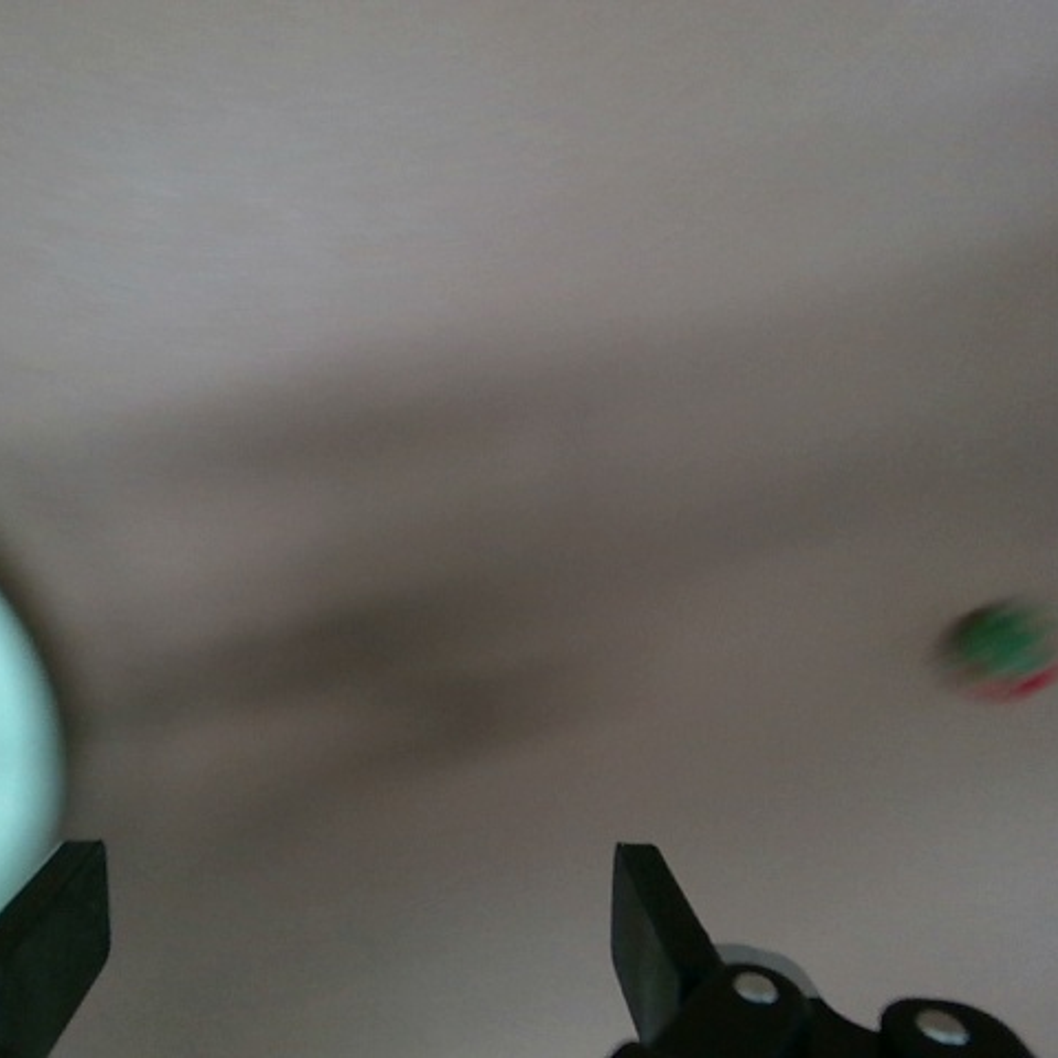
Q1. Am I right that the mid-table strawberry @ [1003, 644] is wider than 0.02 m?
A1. yes

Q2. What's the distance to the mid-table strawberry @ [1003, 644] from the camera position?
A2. approx. 32.4 cm

